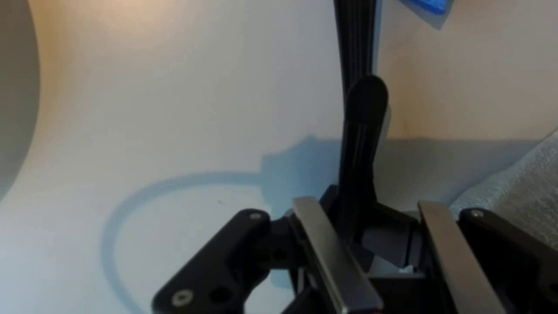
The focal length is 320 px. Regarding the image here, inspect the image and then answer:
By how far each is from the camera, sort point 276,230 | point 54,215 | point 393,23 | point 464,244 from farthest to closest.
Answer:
point 54,215
point 393,23
point 276,230
point 464,244

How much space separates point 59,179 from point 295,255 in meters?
0.12

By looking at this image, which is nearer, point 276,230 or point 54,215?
point 276,230

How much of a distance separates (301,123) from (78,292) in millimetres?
151

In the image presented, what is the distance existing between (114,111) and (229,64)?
58mm

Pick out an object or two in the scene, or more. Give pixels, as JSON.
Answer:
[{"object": "ridged black handle", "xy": [355, 39]}]

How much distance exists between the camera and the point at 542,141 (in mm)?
158

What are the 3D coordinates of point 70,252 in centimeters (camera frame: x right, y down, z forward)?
(-11.0, 4.9, 16.8)

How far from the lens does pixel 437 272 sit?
0.292ft

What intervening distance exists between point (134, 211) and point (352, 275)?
12.2 centimetres

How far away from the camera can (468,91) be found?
5.94 inches

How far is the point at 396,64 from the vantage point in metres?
0.15

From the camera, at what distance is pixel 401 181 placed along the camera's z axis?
0.531ft

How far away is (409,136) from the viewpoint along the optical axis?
156 millimetres

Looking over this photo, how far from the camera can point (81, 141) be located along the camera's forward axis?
0.15 meters

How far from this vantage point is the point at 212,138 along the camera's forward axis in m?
0.15

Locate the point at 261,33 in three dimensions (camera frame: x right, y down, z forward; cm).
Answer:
(-0.9, -5.6, 14.3)

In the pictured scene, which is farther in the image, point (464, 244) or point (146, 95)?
point (146, 95)
